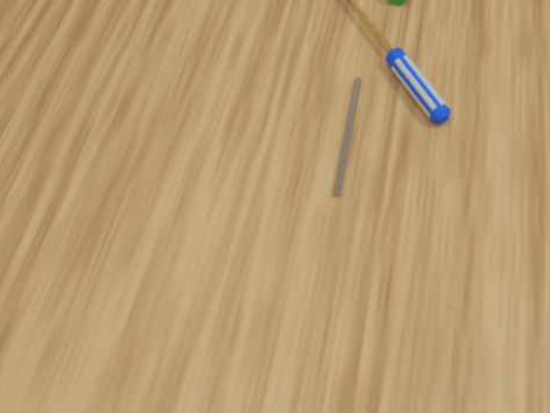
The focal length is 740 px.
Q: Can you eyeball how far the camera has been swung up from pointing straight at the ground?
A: about 36 deg
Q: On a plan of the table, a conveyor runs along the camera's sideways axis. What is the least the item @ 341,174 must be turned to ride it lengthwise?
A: about 79 deg
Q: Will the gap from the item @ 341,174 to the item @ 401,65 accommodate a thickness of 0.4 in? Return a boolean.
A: true
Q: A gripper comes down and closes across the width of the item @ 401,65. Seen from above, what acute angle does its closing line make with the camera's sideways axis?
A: about 21 deg
